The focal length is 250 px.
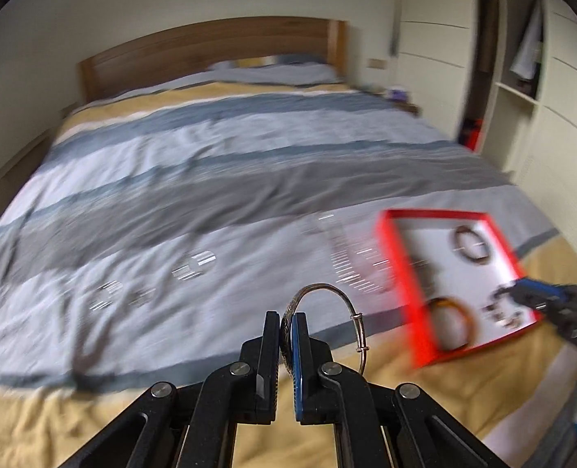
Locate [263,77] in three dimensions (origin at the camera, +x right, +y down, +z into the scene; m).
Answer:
(-0.132, -0.886, 1.217)

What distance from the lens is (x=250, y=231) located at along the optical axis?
0.342 m

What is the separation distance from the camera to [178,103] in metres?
0.995

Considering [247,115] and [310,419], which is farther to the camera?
[247,115]

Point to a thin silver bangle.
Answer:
(337,296)

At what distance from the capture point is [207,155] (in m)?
0.530

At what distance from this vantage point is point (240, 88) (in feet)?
3.608

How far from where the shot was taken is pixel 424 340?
0.659 feet

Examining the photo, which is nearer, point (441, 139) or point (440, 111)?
point (441, 139)

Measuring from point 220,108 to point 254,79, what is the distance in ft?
1.605

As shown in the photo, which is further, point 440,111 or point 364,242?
point 440,111

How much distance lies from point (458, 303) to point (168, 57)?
5.981 feet

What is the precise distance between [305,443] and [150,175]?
53.3cm

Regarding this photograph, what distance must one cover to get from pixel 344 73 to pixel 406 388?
1.959 meters

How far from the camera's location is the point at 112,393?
0.544 feet

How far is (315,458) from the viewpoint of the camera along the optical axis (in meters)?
0.138

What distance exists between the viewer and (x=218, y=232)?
338 millimetres

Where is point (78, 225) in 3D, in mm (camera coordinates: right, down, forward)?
(-398, -27, 354)
